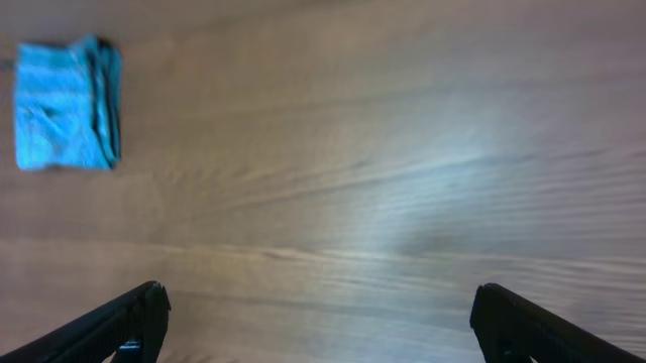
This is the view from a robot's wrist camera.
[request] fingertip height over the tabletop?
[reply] 346 mm
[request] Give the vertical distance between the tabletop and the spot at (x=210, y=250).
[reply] 0 mm
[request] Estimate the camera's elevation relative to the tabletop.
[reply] 439 mm
